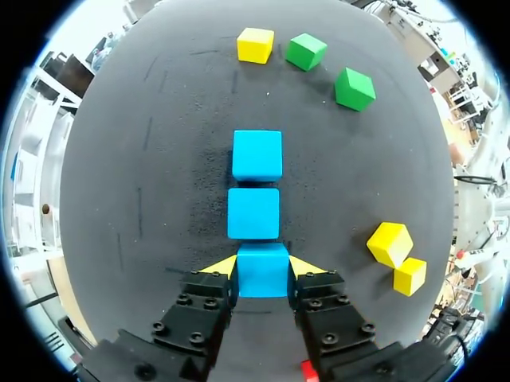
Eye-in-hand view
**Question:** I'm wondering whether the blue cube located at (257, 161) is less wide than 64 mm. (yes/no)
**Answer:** Yes.

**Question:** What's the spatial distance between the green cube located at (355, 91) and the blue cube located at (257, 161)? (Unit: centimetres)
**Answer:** 11.2 cm.

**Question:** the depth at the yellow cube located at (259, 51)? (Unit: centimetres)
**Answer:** 11.9 cm.

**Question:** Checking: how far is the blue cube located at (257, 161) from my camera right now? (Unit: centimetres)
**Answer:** 9.9 cm.

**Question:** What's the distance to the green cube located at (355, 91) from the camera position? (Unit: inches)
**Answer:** 4.4 in.

